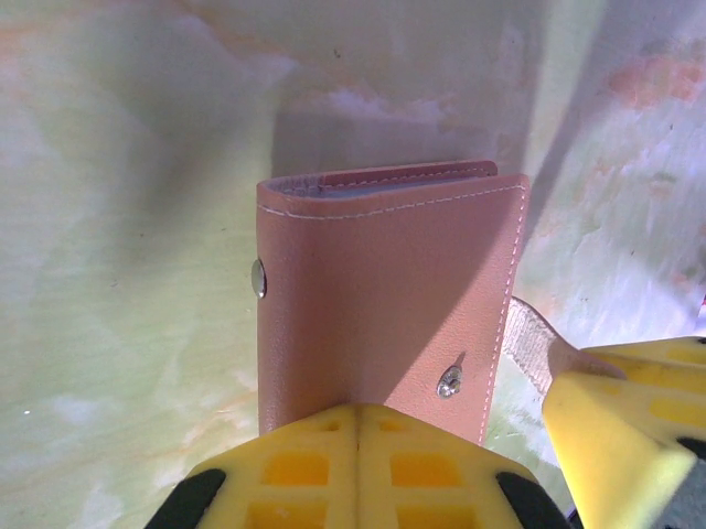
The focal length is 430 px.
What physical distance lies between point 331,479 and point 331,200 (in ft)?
0.138

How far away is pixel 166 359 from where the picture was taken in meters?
0.076

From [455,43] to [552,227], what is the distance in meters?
0.093

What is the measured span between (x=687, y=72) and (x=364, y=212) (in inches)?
10.05

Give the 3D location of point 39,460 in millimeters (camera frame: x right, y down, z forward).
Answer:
(-49, 30, 66)

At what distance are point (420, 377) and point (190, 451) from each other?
52mm

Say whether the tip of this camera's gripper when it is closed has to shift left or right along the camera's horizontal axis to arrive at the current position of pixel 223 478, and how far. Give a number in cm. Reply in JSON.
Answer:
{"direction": "left", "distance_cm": 2.0}

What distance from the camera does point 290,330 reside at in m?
0.074

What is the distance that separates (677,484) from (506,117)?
0.320ft

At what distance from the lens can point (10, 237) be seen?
57 mm

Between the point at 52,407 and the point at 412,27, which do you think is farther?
the point at 412,27

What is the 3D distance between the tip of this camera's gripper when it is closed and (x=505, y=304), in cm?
5.1

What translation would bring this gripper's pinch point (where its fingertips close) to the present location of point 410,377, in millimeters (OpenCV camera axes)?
(12, -4, 4)

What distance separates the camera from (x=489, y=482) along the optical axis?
61mm

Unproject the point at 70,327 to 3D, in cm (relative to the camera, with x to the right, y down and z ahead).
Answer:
(-4.2, 1.0, 6.4)

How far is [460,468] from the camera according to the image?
65mm

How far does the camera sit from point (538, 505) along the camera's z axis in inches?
2.20

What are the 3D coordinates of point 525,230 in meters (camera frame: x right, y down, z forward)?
(0.062, -0.012, 0.154)

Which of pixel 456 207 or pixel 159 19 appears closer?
pixel 159 19

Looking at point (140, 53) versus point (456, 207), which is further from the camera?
point (456, 207)

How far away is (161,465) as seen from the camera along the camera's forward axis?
0.266 ft

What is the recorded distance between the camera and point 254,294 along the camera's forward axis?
85mm

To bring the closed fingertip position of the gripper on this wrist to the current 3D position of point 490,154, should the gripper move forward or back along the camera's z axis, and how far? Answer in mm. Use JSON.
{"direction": "forward", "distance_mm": 31}

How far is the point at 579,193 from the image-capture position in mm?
178

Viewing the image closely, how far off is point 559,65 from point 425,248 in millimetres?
96
